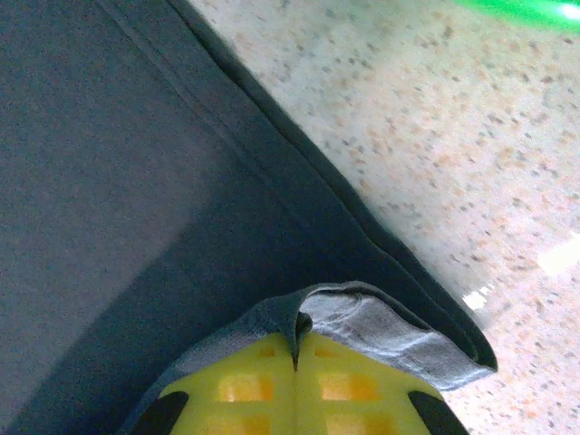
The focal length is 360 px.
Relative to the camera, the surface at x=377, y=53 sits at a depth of 13.0 cm.
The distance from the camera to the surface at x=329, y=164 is 14.8 cm.
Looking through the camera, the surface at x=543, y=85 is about 12.3 cm away.
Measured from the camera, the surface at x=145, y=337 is 20.9 cm away.
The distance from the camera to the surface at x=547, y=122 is 12.7 cm.
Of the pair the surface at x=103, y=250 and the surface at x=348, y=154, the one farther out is the surface at x=103, y=250.
